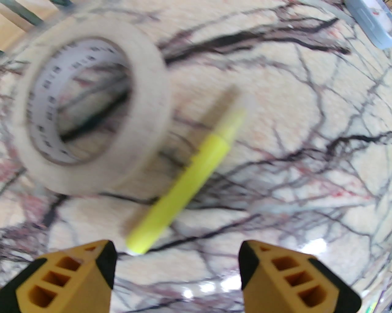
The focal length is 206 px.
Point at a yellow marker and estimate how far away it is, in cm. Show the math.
Position in the image: (187, 180)
Opposite edges: (181, 173), (200, 188)
Size in the image = sqrt((200 - 181)^2 + (188 - 173)^2) = 24 px
Physical size ≈ 1.5 cm
Depth = focal length * physical size / size in the image = 206 * 1.5 / 24 = 12.9 cm
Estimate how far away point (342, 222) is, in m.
0.123
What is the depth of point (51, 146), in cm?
12.0
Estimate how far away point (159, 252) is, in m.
0.134
